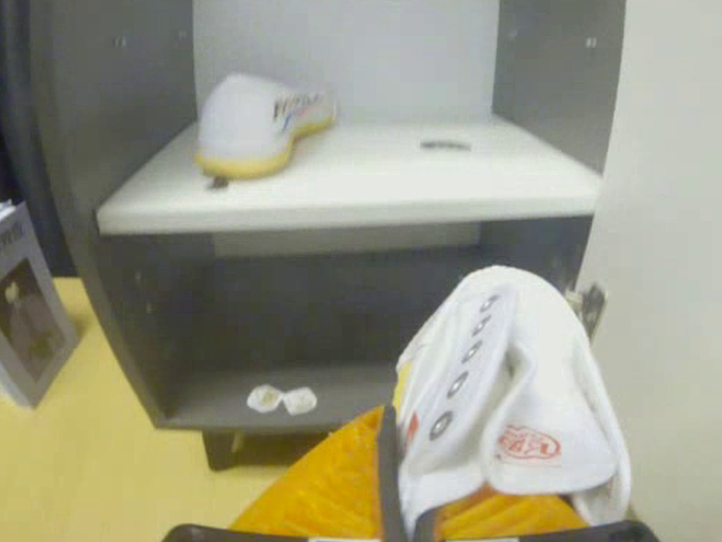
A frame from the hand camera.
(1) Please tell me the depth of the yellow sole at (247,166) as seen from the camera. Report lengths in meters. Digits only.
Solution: 0.289
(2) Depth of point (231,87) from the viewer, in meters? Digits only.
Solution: 0.280
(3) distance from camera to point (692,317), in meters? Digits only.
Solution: 0.229
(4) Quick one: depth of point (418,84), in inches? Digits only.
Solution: 19.0
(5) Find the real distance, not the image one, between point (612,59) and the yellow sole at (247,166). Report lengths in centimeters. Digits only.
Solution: 26.6
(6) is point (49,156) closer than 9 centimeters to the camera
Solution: No
